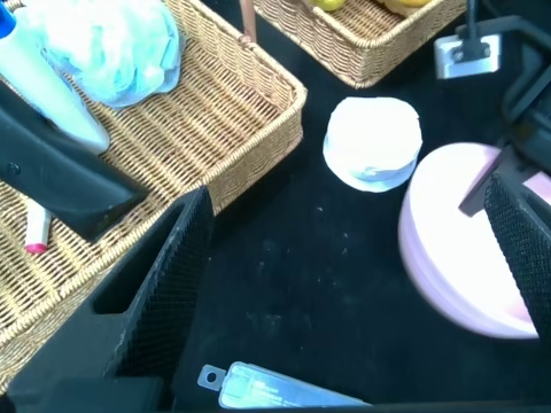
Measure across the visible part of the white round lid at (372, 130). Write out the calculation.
True size ≈ 10.0 cm
Edges: (372, 98), (372, 192)
Size in the image = 192 - 98 = 94 px
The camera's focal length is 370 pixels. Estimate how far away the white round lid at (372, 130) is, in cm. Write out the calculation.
Depth = focal length · true size / size in the image = 370 · 10.0 / 94 = 39.4 cm
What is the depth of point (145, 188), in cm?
31.5
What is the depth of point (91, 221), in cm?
30.4
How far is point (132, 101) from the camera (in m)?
0.350
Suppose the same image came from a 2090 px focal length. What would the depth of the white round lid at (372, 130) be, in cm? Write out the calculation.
Depth = focal length · true size / size in the image = 2090 · 10.0 / 94 = 222.3 cm
